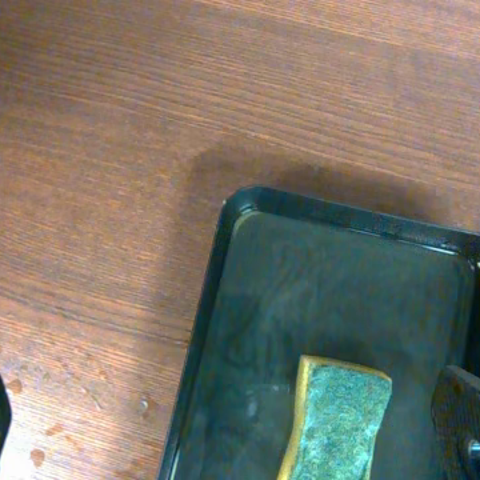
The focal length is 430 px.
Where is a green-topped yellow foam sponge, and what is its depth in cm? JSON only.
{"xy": [343, 388], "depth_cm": 26.9}
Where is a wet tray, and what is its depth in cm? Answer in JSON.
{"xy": [363, 287], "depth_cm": 30.5}
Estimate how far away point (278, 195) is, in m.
0.287
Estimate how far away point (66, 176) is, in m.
0.329
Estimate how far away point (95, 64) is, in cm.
34.4
